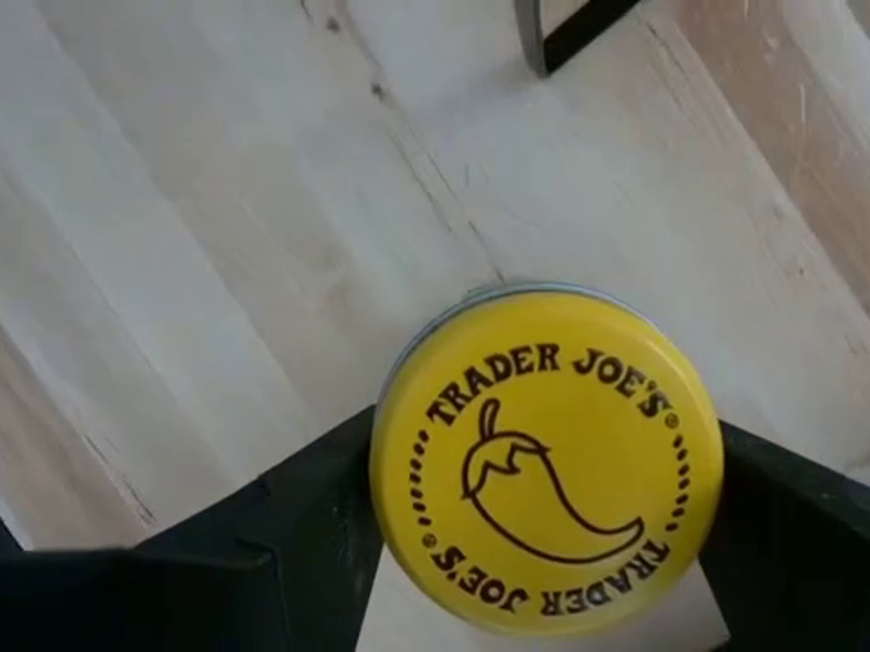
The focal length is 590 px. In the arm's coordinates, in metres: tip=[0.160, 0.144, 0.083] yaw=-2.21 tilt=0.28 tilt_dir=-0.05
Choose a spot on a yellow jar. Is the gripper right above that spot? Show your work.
Yellow jar: at (546, 442)
Going straight down, the gripper lands at: (534, 429)
Gap right in the picture ≈ 0.003 m
Gap up in the picture ≈ 0.007 m (measured parallel to the ground, though from here the point appears below the landing spot)
Picture right, in the arm's axes = (cos(yaw), sin(yaw)) = (cos(-2.21), sin(-2.21)) = (-0.597, -0.803)
Picture up, in the arm's axes = (-sin(yaw), cos(yaw)) = (0.803, -0.597)
Move = gap right × picture right + gap up × picture up = 0.003 × (-0.597, -0.803) + 0.007 × (0.803, -0.597) = (0.004, -0.007) m
Goal = tip + move = (0.160, 0.144) + (0.004, -0.007) = (0.164, 0.137) m
Distance to move = √(0.004² + (-0.007)²) = 0.008 m
Lined up (within 0.02 m)? 0.008 < 0.02, so yes
